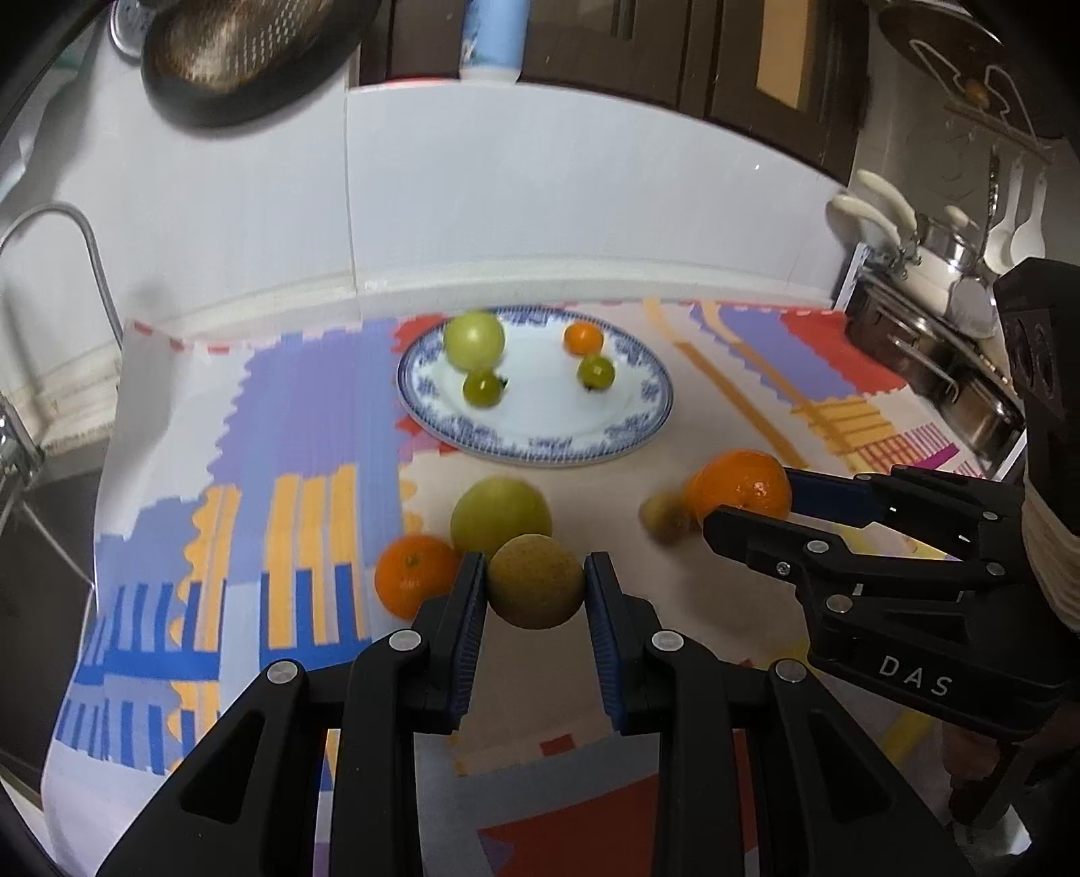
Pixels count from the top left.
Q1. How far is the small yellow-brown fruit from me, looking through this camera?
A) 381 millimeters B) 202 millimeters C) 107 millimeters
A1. C)

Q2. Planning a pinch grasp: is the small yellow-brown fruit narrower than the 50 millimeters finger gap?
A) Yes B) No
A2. A)

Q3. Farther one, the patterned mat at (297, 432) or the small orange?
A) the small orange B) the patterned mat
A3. B)

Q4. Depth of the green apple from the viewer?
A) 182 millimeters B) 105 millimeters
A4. A)

